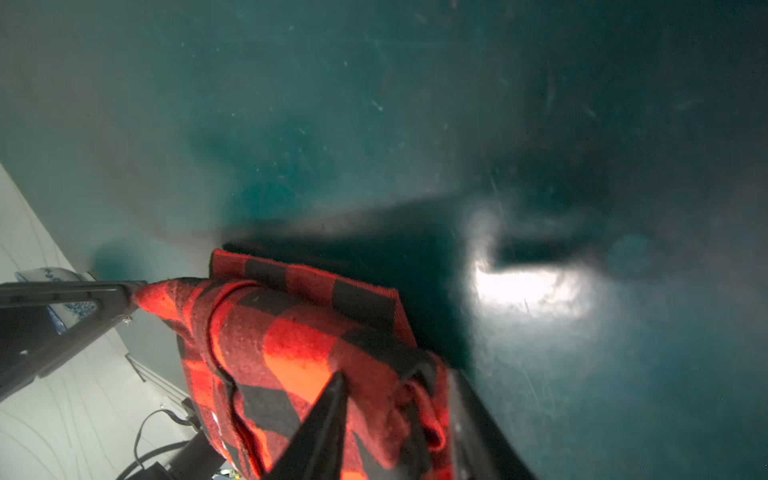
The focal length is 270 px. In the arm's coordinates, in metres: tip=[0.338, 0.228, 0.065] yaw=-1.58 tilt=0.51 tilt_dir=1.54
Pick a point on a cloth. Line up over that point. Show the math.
Cloth: pixel (273, 325)
Where the gripper would land: (385, 386)
Gap right in the image ≈ -0.062 m
Gap up in the image ≈ -0.005 m (measured in the arm's xy plane; from this camera angle, the point appears above the landing spot)
Image right, in the arm's axes = (cos(yaw), sin(yaw)) = (cos(-1.58), sin(-1.58)) = (-0.009, -1.000)
Image up, in the arm's axes = (-sin(yaw), cos(yaw)) = (1.000, -0.009)
Move = gap right × image right + gap up × image up = -0.062 × (-0.009, -1.000) + (-0.005) × (1.000, -0.009) = (-0.004, 0.062) m
New position = tip + move = (0.338, 0.228) + (-0.004, 0.062) = (0.334, 0.290) m
Length of the move = √((-0.004)² + 0.062²) = 0.062 m
Lined up before the move (within 0.02 m)? 0.062 ≥ 0.02, so no
